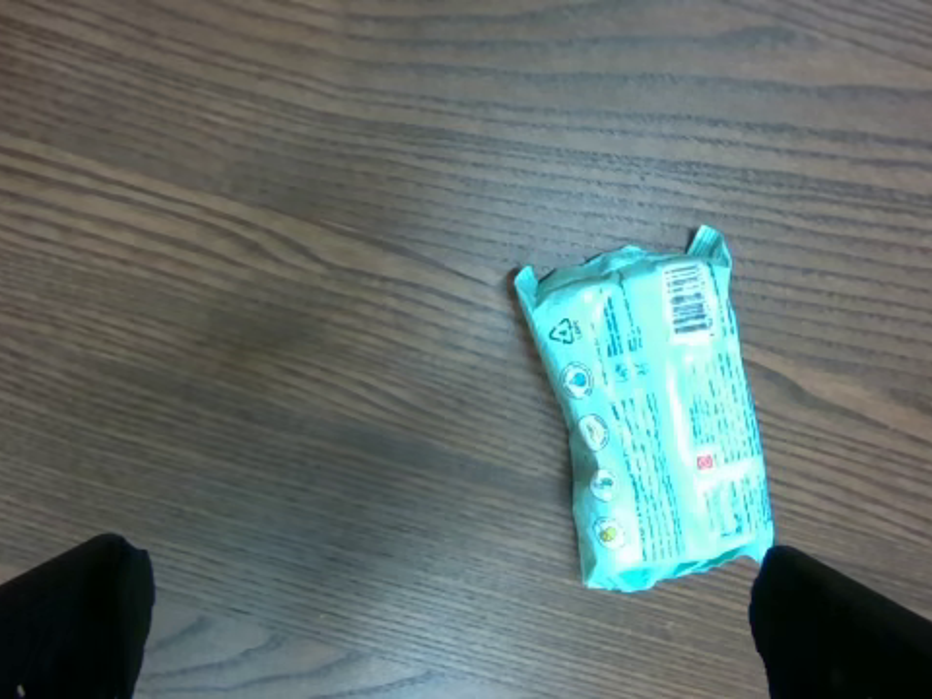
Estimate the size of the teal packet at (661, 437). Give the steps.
Physical size: about 12.2 cm
Opposite edges: (618, 250), (693, 572)
Size in pixels = sqrt((693 - 618)^2 + (572 - 250)^2) = 331 px
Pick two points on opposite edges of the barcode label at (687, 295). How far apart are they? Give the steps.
Physical size: about 2.6 cm
Opposite edges: (685, 267), (692, 338)
Size in pixels = sqrt((692 - 685)^2 + (338 - 267)^2) = 71 px
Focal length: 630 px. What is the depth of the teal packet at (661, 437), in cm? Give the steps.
Depth = focal length * physical size / size in pixels = 630 * 12.2 / 331 = 23.2 cm
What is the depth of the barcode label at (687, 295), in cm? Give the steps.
Depth = focal length * physical size / size in pixels = 630 * 2.6 / 71 = 23.1 cm
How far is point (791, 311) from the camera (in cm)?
24.8
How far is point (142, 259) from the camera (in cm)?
23.7
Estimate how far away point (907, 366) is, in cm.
25.2
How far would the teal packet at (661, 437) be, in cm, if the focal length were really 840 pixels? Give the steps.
Depth = focal length * physical size / size in pixels = 840 * 12.2 / 331 = 31.0 cm
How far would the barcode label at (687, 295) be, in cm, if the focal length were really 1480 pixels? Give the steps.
Depth = focal length * physical size / size in pixels = 1480 * 2.6 / 71 = 54.2 cm
